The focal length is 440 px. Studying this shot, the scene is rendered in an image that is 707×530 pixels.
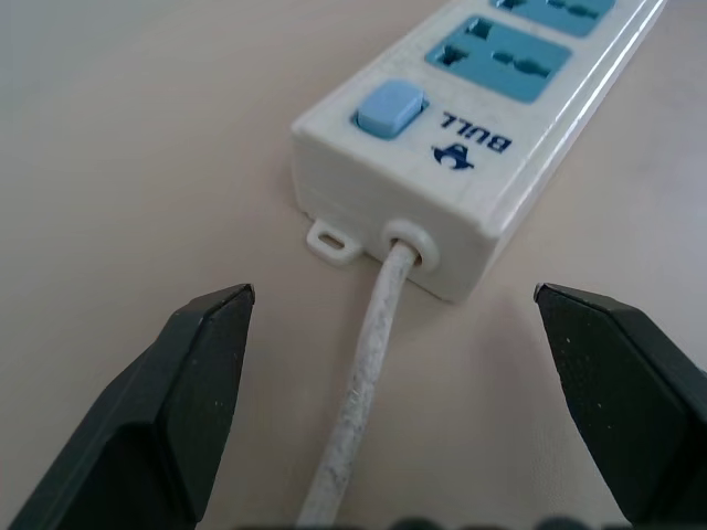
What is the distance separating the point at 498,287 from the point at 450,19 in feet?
0.281

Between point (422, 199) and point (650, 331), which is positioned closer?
point (650, 331)

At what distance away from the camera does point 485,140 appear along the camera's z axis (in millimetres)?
105

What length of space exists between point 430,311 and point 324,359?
0.032 m

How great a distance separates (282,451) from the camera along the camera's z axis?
3.67 inches

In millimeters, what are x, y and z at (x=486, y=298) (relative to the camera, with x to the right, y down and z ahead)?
(37, 9, 121)

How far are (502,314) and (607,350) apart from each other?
0.044m

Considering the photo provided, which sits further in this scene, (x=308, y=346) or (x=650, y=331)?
(x=308, y=346)

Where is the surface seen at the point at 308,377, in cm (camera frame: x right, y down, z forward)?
(-1.1, 2.7, 10.7)

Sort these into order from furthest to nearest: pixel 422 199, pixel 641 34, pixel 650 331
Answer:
1. pixel 641 34
2. pixel 422 199
3. pixel 650 331

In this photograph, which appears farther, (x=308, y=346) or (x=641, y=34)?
(x=641, y=34)

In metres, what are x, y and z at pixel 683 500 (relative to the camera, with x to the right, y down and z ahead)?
(0.047, 0.033, 0.061)

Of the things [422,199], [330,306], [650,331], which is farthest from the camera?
[330,306]

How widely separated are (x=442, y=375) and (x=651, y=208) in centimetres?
9.7

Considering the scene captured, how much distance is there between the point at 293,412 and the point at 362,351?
2.2 cm

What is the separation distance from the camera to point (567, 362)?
0.291 ft

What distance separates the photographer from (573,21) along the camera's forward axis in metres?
0.137

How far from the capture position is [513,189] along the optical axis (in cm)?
9.7

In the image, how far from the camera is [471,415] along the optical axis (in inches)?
3.95

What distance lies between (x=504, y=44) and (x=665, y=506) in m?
0.121

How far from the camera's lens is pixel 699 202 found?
0.145 metres

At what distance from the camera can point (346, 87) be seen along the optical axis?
0.116m

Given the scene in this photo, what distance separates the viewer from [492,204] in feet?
0.308
